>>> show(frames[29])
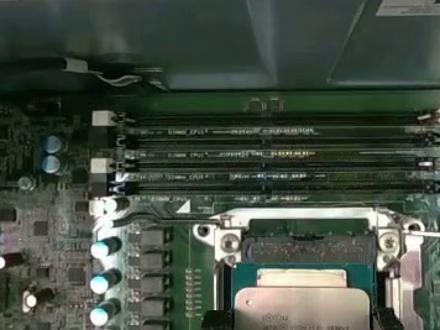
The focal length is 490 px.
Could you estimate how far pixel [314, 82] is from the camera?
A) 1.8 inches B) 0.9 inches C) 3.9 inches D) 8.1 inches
D)
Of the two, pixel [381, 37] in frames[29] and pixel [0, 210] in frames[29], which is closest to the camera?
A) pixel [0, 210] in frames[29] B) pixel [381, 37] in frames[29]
B)
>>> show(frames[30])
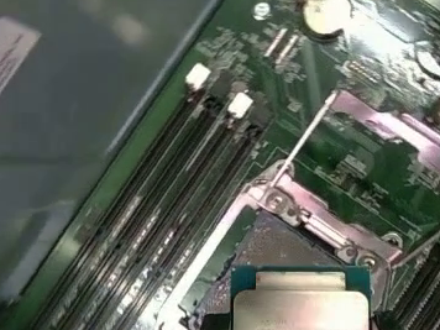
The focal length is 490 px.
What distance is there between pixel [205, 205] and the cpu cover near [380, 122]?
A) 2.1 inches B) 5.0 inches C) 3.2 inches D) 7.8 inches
C)
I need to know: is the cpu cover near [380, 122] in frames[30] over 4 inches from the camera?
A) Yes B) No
A)
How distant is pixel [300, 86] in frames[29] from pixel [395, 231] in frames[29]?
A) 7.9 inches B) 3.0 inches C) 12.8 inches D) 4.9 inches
B)
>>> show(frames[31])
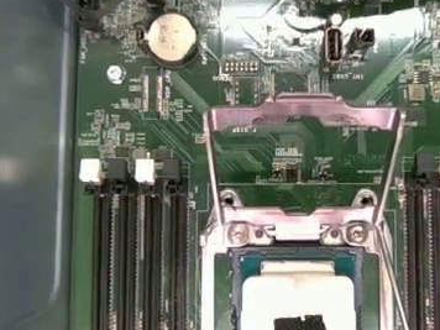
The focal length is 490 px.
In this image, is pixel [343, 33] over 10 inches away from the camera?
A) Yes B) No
B)
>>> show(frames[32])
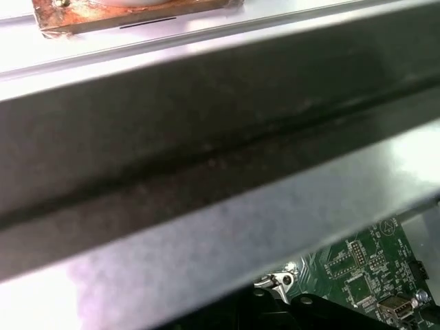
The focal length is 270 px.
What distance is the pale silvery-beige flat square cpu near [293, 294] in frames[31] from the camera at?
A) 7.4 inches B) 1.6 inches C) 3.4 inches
A)
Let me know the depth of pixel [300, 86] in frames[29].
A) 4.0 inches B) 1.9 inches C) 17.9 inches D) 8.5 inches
D)
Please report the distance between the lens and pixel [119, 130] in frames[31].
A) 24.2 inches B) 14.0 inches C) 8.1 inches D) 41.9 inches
C)
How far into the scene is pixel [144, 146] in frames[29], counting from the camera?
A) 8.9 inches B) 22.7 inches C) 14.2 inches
A)
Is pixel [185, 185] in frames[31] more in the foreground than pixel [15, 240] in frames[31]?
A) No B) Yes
A)
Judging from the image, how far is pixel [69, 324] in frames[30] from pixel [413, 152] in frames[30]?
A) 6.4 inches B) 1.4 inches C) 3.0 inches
A)
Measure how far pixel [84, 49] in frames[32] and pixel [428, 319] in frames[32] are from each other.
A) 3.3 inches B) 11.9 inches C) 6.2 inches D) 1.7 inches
B)
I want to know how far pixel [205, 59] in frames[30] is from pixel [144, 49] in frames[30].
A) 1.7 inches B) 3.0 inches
A)
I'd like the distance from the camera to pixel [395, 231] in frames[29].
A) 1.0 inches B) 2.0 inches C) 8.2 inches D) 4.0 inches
C)
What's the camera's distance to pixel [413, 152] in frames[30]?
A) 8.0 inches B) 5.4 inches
A)
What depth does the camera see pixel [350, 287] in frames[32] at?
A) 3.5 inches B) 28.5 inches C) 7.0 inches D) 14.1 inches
C)
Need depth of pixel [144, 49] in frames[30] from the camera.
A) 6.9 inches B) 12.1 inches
A)
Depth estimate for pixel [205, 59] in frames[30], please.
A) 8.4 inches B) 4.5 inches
A)
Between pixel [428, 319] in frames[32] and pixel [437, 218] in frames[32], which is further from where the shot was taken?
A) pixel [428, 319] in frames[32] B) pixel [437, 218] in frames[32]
B)
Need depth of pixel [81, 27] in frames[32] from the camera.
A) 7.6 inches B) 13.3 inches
A)
